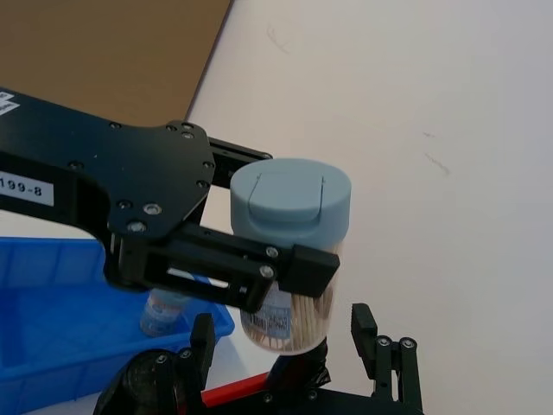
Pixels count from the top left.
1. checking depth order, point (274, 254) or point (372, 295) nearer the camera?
Point (274, 254)
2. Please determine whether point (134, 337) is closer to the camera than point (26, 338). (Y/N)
N
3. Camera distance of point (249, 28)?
664 millimeters
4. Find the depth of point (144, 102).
701 millimeters
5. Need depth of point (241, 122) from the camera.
655 millimeters
